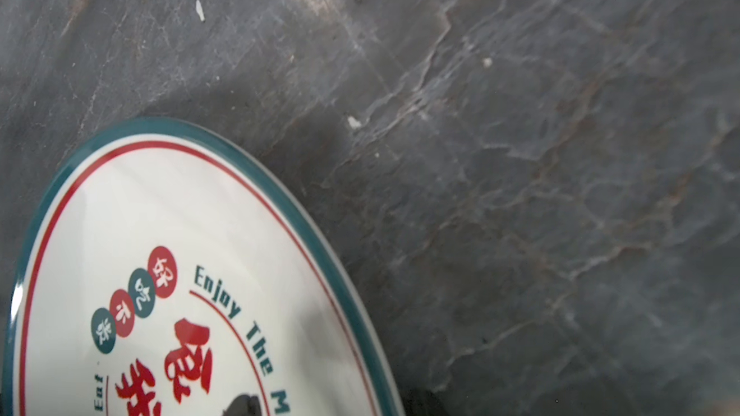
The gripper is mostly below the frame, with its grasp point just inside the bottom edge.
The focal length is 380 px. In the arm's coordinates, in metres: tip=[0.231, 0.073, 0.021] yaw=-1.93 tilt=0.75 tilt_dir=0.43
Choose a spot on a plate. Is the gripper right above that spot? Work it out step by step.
Plate: pixel (185, 300)
Going straight down, the gripper lands at: (337, 403)
Offset right in the picture ≈ -0.063 m
Offset up in the picture ≈ 0.017 m
Picture right, in the arm's axes = (cos(yaw), sin(yaw)) = (cos(-1.93), sin(-1.93)) = (-0.352, -0.936)
Picture up, in the arm's axes = (-sin(yaw), cos(yaw)) = (0.936, -0.352)
Move = offset right · picture right + offset up · picture up = -0.063 · (-0.352, -0.936) + 0.017 · (0.936, -0.352) = (0.038, 0.053) m
New position = tip + move = (0.231, 0.073) + (0.038, 0.053) = (0.269, 0.126) m
Length of the move = √(0.038² + 0.053²) = 0.065 m
Lined up (within 0.02 m)? 0.065 ≥ 0.02, so no
